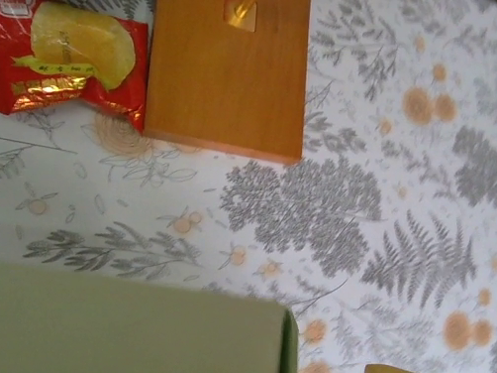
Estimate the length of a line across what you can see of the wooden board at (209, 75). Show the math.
Actual size ≈ 12.1 cm
Edges: (149, 72), (305, 82)
Apparent size = √((305 - 149)² + (82 - 72)²) = 156 px
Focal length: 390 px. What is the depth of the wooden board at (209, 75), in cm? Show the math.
Depth = focal length × actual size / apparent size = 390 × 12.1 / 156 = 30.2 cm
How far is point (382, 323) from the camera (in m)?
0.36
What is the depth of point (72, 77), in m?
0.23
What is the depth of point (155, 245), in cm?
27.1
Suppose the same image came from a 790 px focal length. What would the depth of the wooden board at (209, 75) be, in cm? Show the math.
Depth = focal length × actual size / apparent size = 790 × 12.1 / 156 = 61.3 cm
